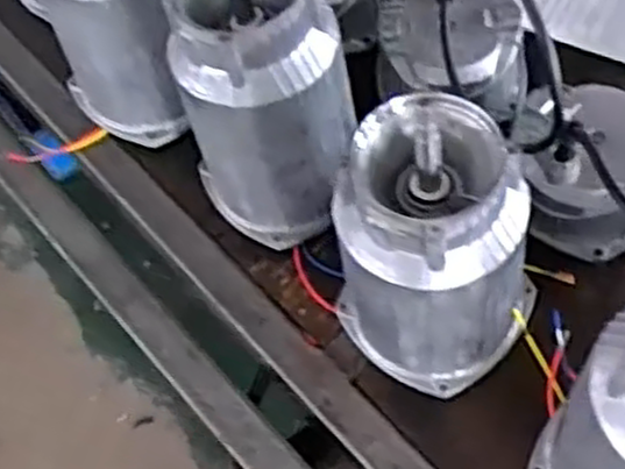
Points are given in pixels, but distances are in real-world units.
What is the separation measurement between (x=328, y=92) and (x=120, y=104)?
243 mm

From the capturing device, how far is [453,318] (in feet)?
1.863

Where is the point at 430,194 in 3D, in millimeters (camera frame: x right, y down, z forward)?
(72, -24, 534)

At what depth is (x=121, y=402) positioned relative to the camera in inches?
65.02

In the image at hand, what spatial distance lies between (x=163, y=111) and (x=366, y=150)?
1.027ft

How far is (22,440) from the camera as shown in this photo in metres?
1.714

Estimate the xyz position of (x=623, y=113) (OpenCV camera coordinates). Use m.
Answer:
(0.245, -0.095, 0.688)

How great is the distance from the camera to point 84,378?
1.708 metres

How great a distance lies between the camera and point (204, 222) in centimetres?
77.5

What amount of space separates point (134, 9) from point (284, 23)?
164mm

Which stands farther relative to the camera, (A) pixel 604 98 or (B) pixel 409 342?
(A) pixel 604 98

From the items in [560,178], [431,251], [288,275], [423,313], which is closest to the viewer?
[431,251]

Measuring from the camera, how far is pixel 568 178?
2.160 feet

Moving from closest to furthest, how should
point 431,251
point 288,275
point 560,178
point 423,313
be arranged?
1. point 431,251
2. point 423,313
3. point 560,178
4. point 288,275

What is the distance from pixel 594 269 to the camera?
0.694 meters

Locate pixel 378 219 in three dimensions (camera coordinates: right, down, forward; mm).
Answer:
(39, -8, 511)

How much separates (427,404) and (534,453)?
89 mm

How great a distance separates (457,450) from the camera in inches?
25.20

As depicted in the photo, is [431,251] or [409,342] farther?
[409,342]

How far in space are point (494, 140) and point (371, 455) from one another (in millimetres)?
265

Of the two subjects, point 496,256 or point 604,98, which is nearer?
point 496,256

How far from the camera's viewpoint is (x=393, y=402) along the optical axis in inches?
26.24

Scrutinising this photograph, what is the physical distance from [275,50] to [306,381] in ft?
0.821
